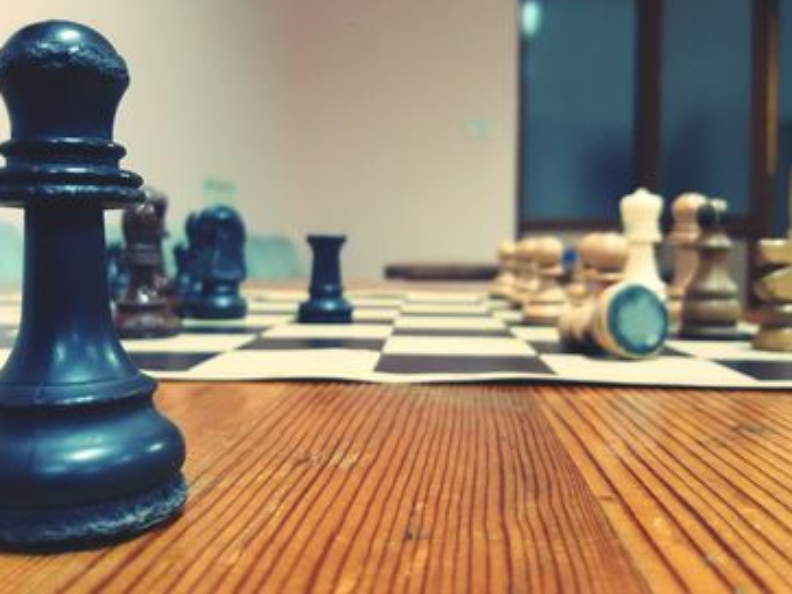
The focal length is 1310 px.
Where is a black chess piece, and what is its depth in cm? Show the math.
Location: (66, 341)
Endpoints: (62, 22), (66, 547)
Span in the image = √((66 - 62)² + (547 - 22)²) = 525 px
Physical span ≈ 8.0 cm
Distance = focal length · physical span / span in the image = 1310 · 8.0 / 525 = 20.0 cm
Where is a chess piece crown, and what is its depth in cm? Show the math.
Location: (60, 119)
Endpoints: (55, 20), (64, 199)
Span in the image = √((64 - 55)² + (199 - 20)²) = 179 px
Physical span ≈ 2.8 cm
Distance = focal length · physical span / span in the image = 1310 · 2.8 / 179 = 20.5 cm
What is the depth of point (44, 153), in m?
0.20
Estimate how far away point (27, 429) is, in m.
0.20
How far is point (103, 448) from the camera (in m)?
0.20
